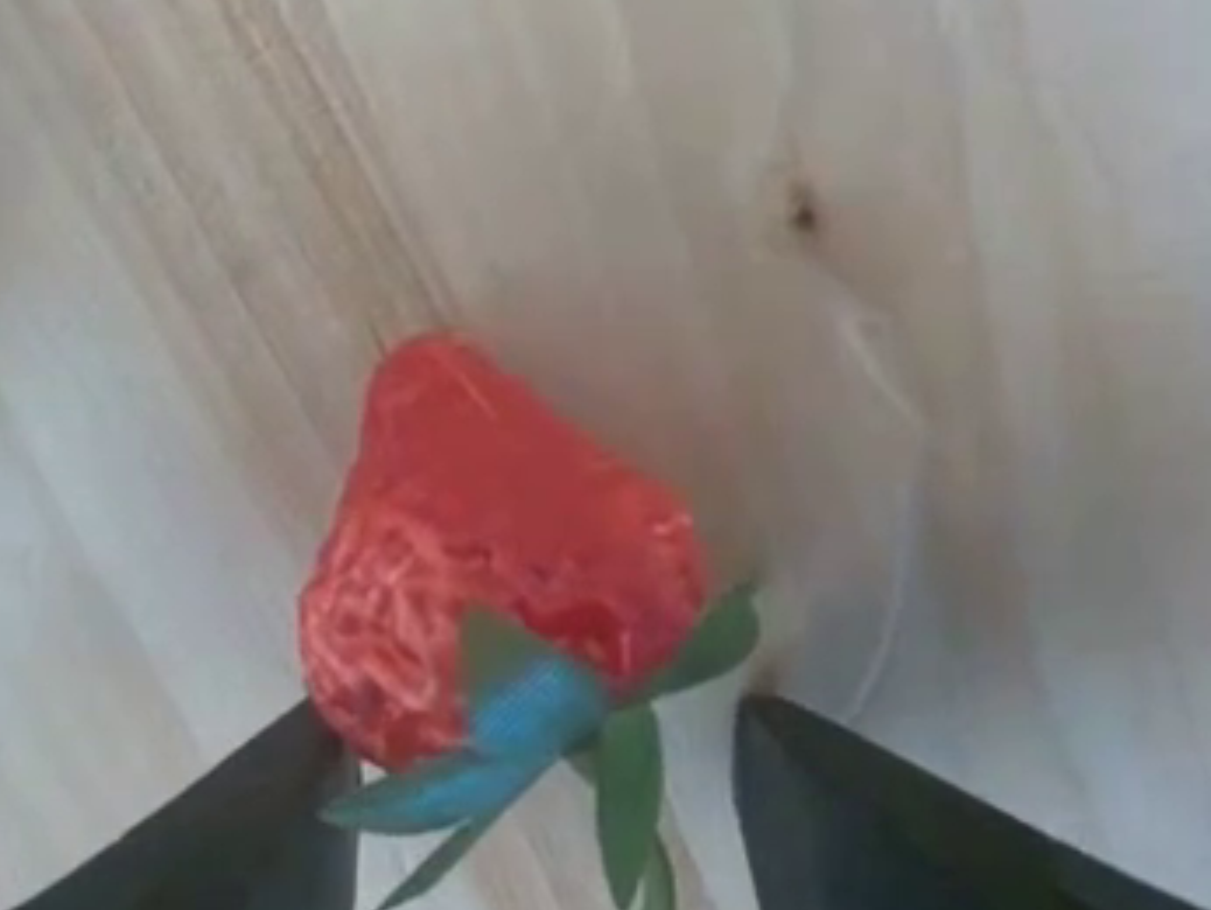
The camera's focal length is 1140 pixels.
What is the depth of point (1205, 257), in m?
0.09
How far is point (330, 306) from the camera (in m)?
0.10
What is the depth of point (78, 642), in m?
0.12
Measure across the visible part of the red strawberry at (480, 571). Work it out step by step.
Physical span ≈ 3.0 cm
Opposite edges: (353, 743), (582, 434)
Span in pixels = √((582 - 353)² + (743 - 434)²) = 385 px
